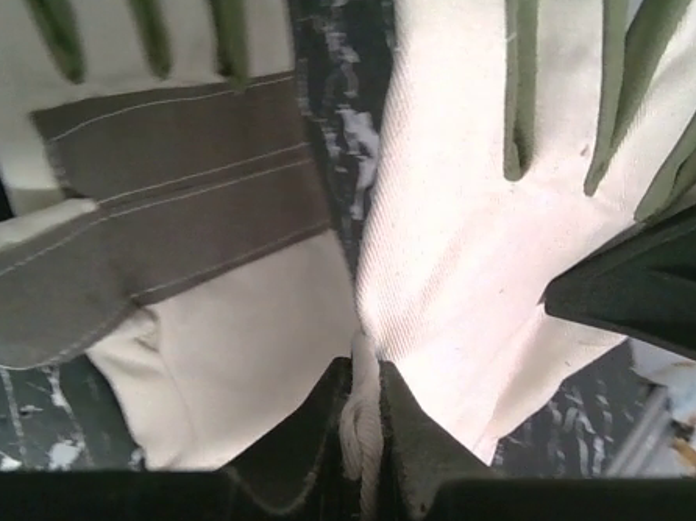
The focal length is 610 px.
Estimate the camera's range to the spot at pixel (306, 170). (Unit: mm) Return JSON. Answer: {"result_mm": 303}
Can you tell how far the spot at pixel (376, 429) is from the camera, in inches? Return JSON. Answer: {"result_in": 4.0}
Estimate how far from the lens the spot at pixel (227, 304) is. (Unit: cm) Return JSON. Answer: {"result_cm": 26.3}
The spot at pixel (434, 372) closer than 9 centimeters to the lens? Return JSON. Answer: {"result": false}
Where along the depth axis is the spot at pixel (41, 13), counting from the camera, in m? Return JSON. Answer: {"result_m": 0.206}
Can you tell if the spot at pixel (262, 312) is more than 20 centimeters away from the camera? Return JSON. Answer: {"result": true}
